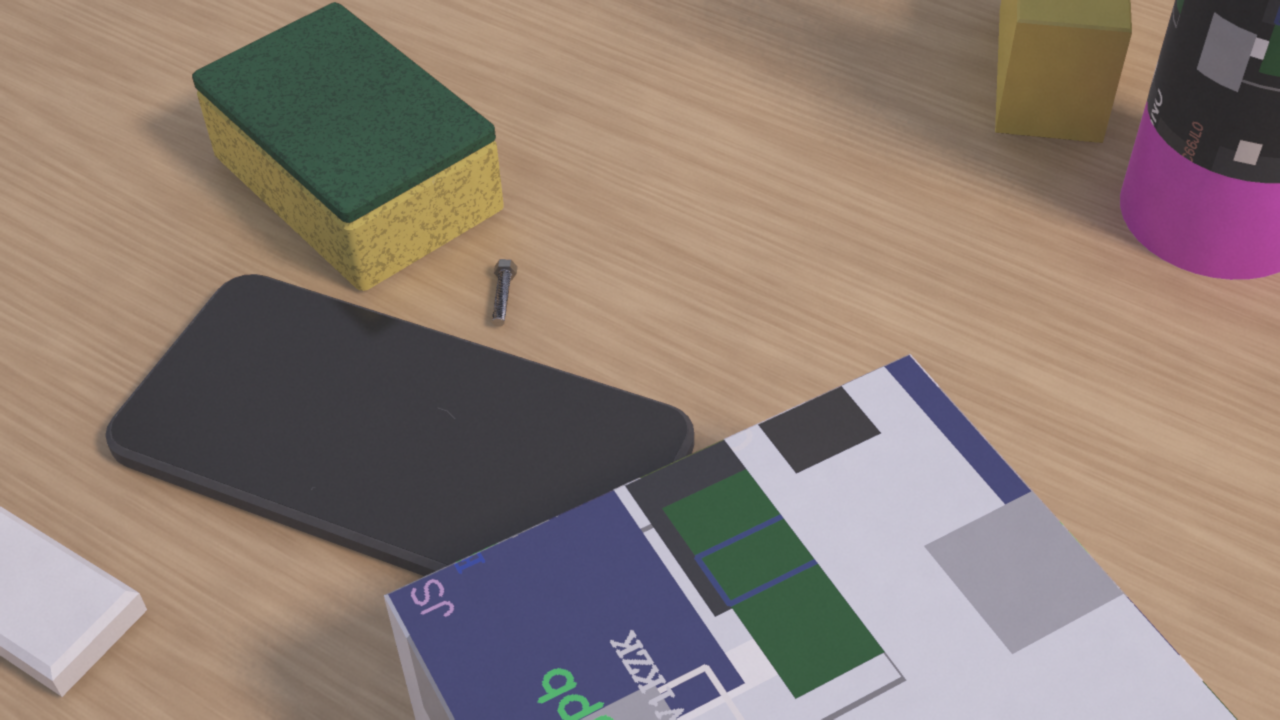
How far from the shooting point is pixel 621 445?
440 mm

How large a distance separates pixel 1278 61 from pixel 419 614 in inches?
10.62

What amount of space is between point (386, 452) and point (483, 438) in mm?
27

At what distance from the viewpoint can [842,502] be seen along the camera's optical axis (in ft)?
1.186

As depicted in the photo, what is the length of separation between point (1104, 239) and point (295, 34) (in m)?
0.267

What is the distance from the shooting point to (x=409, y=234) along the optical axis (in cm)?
48.8

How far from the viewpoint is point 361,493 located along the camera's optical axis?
431 millimetres

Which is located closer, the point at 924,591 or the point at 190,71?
the point at 924,591

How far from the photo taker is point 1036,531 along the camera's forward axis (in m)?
0.355

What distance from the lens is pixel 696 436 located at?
0.452 m

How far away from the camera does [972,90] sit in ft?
1.801

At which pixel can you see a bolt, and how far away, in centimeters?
(502,290), 48.4 centimeters

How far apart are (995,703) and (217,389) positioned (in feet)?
0.789

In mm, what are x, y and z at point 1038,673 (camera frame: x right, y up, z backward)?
(83, -65, -332)

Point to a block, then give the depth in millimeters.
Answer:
(1060, 66), 509 millimeters

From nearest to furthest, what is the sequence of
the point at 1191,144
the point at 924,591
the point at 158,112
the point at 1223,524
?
the point at 924,591 < the point at 1223,524 < the point at 1191,144 < the point at 158,112

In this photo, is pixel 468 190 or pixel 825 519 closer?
pixel 825 519

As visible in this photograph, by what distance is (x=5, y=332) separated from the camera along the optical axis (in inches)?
19.02

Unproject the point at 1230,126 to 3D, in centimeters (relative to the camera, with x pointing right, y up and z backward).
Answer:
(16.6, 6.6, -44.8)
